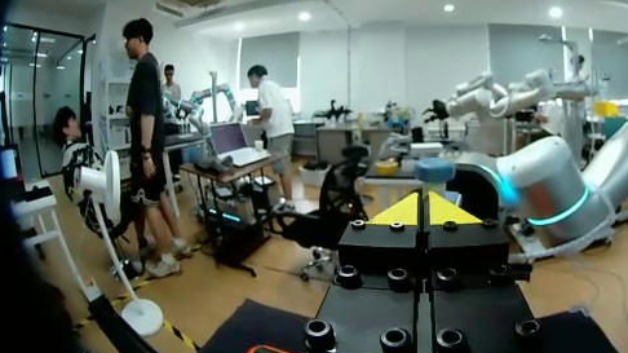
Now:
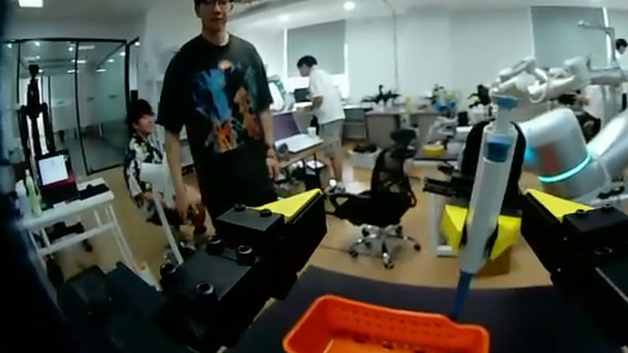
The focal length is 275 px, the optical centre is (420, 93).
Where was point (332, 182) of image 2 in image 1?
[282, 200]
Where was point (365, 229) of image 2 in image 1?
[315, 251]
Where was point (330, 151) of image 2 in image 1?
[278, 167]
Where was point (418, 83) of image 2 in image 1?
[370, 99]
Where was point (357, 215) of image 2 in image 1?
[305, 236]
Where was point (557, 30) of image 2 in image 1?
[513, 48]
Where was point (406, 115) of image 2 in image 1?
[358, 132]
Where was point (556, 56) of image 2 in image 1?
[512, 73]
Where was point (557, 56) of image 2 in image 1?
[513, 73]
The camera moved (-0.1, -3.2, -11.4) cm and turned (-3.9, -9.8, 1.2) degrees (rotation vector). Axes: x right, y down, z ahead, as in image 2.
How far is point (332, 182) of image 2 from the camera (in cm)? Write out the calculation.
Match in image 1: (282, 200)
Lens distortion: too large to triangulate
Estimated depth ≈ 281.3 cm
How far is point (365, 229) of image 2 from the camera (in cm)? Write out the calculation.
Match in image 1: (315, 251)
Lens distortion: too large to triangulate
Estimated depth ≈ 197.2 cm
